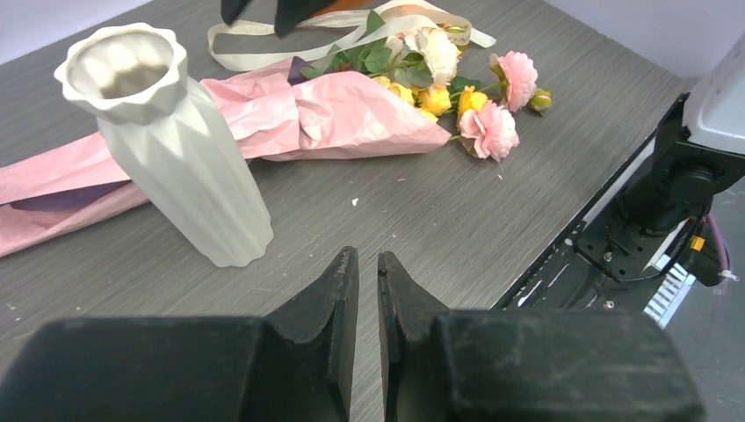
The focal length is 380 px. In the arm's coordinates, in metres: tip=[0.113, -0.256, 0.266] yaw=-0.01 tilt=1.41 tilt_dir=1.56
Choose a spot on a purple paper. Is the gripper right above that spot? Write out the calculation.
Purple paper: pixel (68, 200)
Where the gripper would land: (355, 366)
Error right in the image ≈ -0.309 m
Error up in the image ≈ 0.155 m
Image right, in the arm's axes = (cos(yaw), sin(yaw)) = (cos(-0.01), sin(-0.01)) = (1.000, -0.010)
Image up, in the arm's axes = (-sin(yaw), cos(yaw)) = (0.010, 1.000)
Move = error right × image right + error up × image up = -0.309 × (1.000, -0.010) + 0.155 × (0.010, 1.000) = (-0.307, 0.158) m
New position = tip + move = (0.113, -0.256) + (-0.307, 0.158) = (-0.194, -0.098) m
Distance to move = √((-0.307)² + 0.158²) = 0.345 m
Lined up (within 0.02 m)? 0.345 ≥ 0.02, so no
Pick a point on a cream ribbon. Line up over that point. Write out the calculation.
Cream ribbon: pixel (407, 17)
Where the gripper would land: (355, 366)
Error right in the image ≈ 0.050 m
Error up in the image ≈ 0.369 m
Image right, in the arm's axes = (cos(yaw), sin(yaw)) = (cos(-0.01), sin(-0.01)) = (1.000, -0.010)
Image up, in the arm's axes = (-sin(yaw), cos(yaw)) = (0.010, 1.000)
Move = error right × image right + error up × image up = 0.050 × (1.000, -0.010) + 0.369 × (0.010, 1.000) = (0.054, 0.368) m
New position = tip + move = (0.113, -0.256) + (0.054, 0.368) = (0.167, 0.112) m
Distance to move = √(0.054² + 0.368²) = 0.372 m
Lined up to begin with (within 0.02 m)? 0.372 ≥ 0.02, so no
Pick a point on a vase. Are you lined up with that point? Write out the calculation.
Vase: pixel (122, 76)
Where the gripper would land: (355, 366)
Error right in the image ≈ -0.157 m
Error up in the image ≈ 0.138 m
Image right, in the arm's axes = (cos(yaw), sin(yaw)) = (cos(-0.01), sin(-0.01)) = (1.000, -0.010)
Image up, in the arm's axes = (-sin(yaw), cos(yaw)) = (0.010, 1.000)
Move = error right × image right + error up × image up = -0.157 × (1.000, -0.010) + 0.138 × (0.010, 1.000) = (-0.156, 0.140) m
New position = tip + move = (0.113, -0.256) + (-0.156, 0.140) = (-0.043, -0.116) m
Distance to move = √((-0.156)² + 0.140²) = 0.210 m
Lined up (within 0.02 m)? 0.210 ≥ 0.02, so no
